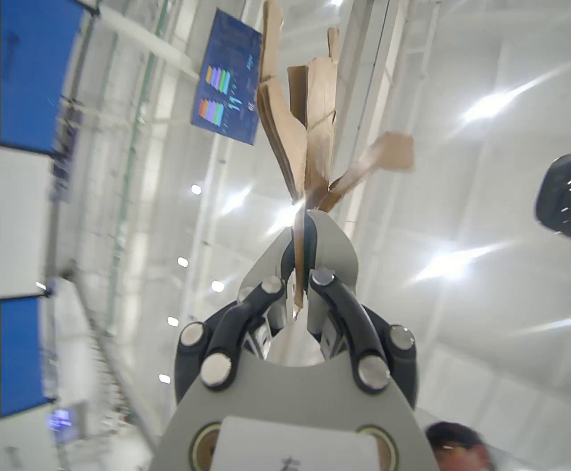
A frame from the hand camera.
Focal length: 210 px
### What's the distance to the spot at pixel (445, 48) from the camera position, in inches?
Around 89.7 inches.

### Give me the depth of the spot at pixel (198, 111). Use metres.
The depth is 2.767 metres.

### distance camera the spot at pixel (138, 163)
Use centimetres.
Close to 395.9 centimetres.

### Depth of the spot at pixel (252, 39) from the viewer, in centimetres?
Its depth is about 278.3 centimetres.

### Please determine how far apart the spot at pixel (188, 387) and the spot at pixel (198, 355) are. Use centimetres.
Somewhere around 0.9 centimetres.

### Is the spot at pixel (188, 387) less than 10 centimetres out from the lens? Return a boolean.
True

